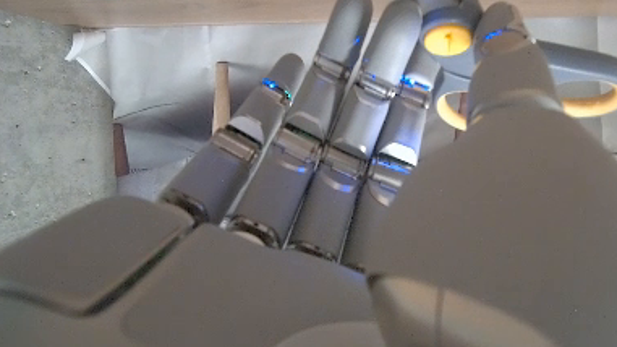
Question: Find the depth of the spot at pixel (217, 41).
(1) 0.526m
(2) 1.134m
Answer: 1

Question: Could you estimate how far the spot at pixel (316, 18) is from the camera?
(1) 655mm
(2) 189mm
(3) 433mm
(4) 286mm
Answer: 3

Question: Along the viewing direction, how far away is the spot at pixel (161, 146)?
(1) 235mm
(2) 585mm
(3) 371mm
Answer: 2

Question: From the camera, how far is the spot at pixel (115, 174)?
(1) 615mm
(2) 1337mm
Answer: 1

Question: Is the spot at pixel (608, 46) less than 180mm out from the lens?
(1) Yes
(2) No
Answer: 2

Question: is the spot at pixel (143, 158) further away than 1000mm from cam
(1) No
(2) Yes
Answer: 1

